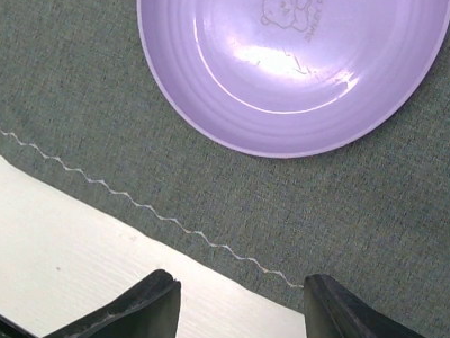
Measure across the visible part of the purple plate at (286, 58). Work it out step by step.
Real span ≈ 18.4 cm
Edge pixels: (146, 57), (434, 57)
Span in pixels = 434 - 146 = 288 px
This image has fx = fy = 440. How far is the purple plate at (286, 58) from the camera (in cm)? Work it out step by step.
Distance = focal length · real span / span in pixels = 440 · 18.4 / 288 = 28.1 cm
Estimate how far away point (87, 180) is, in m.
0.354
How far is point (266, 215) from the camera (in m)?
0.324
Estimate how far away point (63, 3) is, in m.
0.335
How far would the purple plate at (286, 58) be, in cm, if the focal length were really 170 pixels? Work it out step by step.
Distance = focal length · real span / span in pixels = 170 · 18.4 / 288 = 10.9 cm
